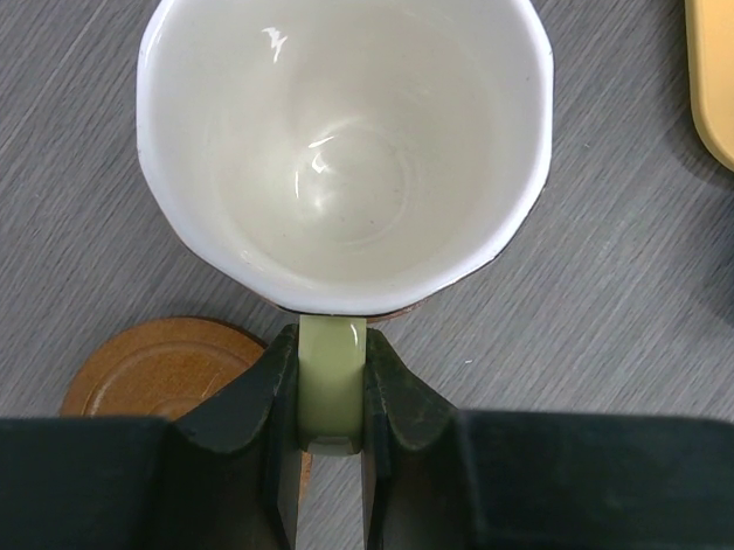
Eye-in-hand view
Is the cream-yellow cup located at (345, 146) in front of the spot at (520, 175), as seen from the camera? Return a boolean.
False
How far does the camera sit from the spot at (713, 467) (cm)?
Approximately 3.3 cm.
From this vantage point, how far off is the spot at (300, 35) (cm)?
Approximately 12.0 cm.
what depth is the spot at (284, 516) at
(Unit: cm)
Approximately 8.6 cm.
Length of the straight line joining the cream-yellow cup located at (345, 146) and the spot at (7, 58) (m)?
Approximately 0.180 m.
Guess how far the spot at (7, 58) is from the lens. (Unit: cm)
Approximately 21.6 cm.
